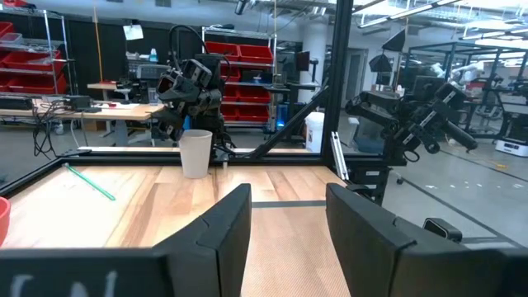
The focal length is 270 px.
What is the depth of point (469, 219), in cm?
232.6
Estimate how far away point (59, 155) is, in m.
0.705
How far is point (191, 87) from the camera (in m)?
0.550
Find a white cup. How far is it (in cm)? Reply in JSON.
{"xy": [195, 154], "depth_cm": 63.8}
